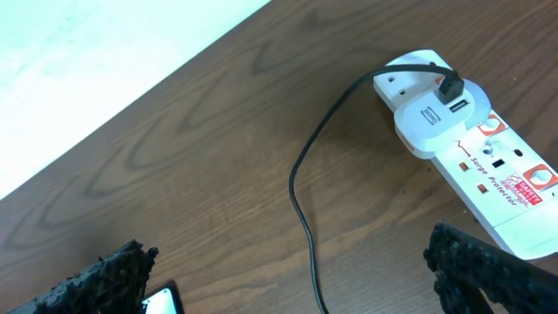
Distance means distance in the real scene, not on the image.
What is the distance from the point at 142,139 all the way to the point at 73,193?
15.4cm

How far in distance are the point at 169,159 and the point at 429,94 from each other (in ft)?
1.087

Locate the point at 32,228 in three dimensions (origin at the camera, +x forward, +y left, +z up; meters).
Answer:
(0.472, 0.410, -0.124)

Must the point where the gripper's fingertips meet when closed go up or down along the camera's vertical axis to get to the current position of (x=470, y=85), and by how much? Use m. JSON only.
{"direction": "up", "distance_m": 0.093}

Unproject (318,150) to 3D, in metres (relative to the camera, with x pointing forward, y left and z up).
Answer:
(0.324, -0.049, 0.006)

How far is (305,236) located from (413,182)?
0.402 feet

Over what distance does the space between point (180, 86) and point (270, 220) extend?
0.840ft

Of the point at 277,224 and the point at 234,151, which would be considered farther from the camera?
the point at 234,151

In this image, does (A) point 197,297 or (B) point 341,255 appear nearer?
(B) point 341,255

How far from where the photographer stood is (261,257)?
313 mm

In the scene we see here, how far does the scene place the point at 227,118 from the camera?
1.262 ft

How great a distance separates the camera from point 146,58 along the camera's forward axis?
0.411 meters

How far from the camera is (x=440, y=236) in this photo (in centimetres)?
8.8

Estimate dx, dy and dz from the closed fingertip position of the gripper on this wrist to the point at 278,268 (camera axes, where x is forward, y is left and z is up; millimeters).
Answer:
(208, -3, -86)

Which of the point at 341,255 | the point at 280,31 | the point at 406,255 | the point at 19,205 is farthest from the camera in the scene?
the point at 19,205

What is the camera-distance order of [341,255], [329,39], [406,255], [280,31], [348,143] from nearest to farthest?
1. [406,255]
2. [341,255]
3. [348,143]
4. [329,39]
5. [280,31]

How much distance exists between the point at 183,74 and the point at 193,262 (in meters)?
0.278

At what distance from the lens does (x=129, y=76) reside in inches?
16.68

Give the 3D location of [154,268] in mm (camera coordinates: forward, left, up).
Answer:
(361, 156, -144)

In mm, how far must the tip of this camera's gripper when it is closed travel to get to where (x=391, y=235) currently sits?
213

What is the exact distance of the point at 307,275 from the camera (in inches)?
11.41

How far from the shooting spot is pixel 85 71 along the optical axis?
1.272 feet

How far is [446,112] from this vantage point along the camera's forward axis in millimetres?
229

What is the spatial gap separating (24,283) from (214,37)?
0.486 metres

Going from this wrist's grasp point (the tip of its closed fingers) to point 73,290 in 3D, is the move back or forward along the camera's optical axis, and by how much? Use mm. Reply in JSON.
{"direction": "back", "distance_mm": 30}

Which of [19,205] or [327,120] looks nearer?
[327,120]

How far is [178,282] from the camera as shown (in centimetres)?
34.3
